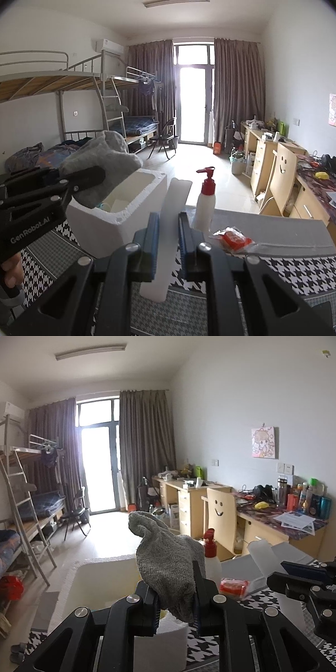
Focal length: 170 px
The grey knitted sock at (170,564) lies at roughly 3.8 inches from the camera.
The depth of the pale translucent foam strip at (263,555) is 5.6 inches.
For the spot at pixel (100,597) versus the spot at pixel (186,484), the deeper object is the spot at pixel (186,484).
